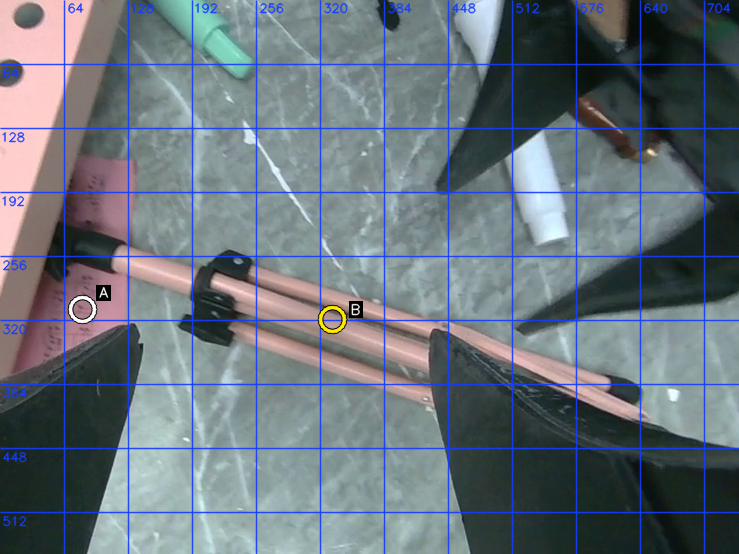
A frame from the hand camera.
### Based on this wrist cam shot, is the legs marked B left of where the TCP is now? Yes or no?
no

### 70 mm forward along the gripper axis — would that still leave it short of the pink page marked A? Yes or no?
yes

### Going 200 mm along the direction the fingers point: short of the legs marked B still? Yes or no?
no

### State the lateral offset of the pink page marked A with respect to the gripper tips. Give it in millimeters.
left 146 mm

